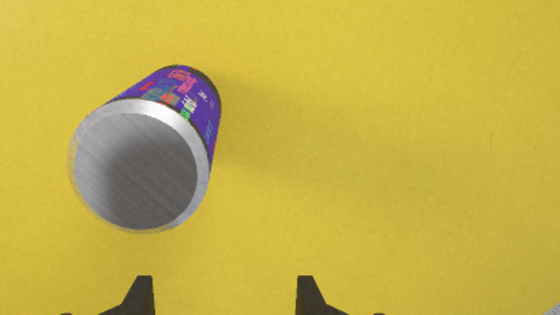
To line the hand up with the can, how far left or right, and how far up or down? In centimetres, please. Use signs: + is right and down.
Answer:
(-2.8, -4.4)
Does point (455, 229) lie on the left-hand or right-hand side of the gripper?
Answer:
right
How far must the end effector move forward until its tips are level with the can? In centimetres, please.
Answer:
2.6
